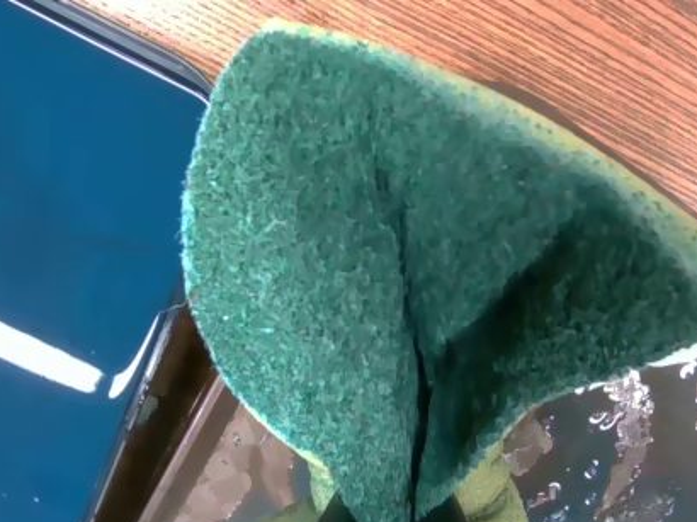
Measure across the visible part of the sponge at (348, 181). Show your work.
Actual span ≈ 7.4 cm
Edge pixels: (233, 59), (552, 398)
Span in the image = sqrt((552 - 233)^2 + (398 - 59)^2) = 465 px
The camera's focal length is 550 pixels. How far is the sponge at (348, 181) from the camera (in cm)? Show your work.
Distance = focal length * actual span / span in the image = 550 * 7.4 / 465 = 8.8 cm
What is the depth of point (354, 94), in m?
0.090
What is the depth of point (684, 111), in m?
0.193
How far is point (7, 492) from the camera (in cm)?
21.1
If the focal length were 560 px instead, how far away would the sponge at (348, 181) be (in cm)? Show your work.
Distance = focal length * actual span / span in the image = 560 * 7.4 / 465 = 8.9 cm
